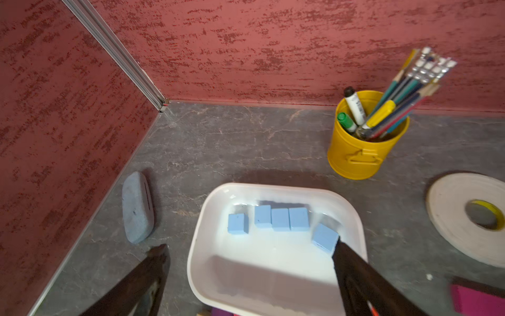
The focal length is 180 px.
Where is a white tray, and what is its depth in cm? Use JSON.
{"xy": [263, 272], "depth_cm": 29.1}
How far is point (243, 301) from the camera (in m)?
0.251
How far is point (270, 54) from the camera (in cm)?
37.7
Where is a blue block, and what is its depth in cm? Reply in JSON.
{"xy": [325, 237], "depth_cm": 26.9}
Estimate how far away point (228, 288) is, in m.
0.288
